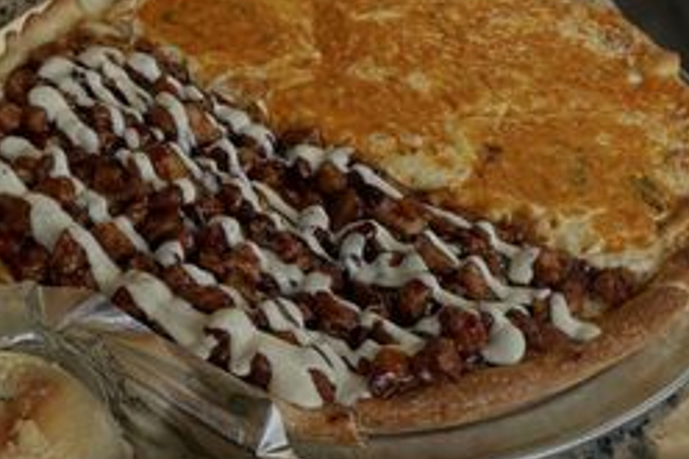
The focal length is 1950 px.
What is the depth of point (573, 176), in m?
1.069
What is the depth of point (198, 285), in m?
0.936
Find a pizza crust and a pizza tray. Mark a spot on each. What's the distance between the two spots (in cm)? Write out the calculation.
Pizza crust: at (412, 407), depth ≈ 89.3 cm
Pizza tray: at (454, 440), depth ≈ 89.4 cm
Gap in the image plane ≈ 2.4 cm
Depth gap = 89.4 - 89.3 = 0.1 cm
Distance = sqrt(gap in the image plane^2 + depth gap^2) = sqrt(2.4^2 + 0.1^2) = 2.4 cm
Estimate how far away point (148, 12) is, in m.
1.135
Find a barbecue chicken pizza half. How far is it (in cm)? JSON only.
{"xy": [348, 173], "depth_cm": 104.2}
